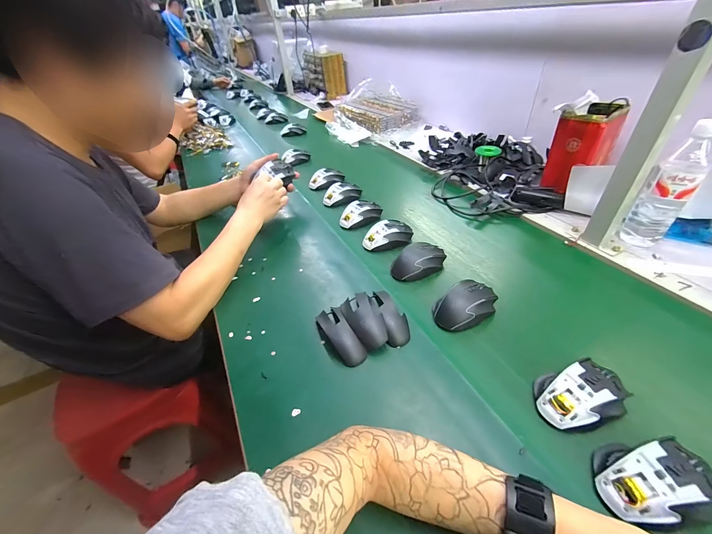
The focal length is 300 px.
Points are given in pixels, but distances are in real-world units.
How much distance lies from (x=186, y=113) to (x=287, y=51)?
35.49 inches

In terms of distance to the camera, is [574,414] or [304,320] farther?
[304,320]

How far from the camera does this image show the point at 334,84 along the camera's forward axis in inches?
66.77

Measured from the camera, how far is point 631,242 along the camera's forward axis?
2.000 ft

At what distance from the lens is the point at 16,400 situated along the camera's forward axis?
1.43 metres

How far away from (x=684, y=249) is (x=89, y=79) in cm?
109.0

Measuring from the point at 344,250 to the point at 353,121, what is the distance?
802 millimetres

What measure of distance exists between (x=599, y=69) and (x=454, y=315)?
753 mm

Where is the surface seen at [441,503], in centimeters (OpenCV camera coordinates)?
(7.7, 21.4, 27.2)

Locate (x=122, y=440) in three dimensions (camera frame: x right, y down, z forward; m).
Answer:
(-0.575, 0.428, 0.738)

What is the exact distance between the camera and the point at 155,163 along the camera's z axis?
3.730 feet

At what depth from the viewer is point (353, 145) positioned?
1.17 metres

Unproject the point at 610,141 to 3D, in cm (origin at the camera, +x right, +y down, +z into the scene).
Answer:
(55.2, -27.3, 65.0)

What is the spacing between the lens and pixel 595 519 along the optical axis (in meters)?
0.24

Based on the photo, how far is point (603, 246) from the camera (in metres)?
0.59

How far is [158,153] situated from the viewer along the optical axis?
44.43 inches

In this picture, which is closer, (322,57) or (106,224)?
(106,224)

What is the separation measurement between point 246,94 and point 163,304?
1.91m

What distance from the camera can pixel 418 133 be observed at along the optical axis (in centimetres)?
116.1

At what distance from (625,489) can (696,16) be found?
572 mm

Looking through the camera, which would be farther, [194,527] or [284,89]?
[284,89]

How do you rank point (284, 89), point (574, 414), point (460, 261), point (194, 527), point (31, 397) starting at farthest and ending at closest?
point (284, 89), point (31, 397), point (460, 261), point (574, 414), point (194, 527)

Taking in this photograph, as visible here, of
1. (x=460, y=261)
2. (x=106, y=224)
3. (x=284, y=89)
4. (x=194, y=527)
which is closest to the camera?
(x=194, y=527)
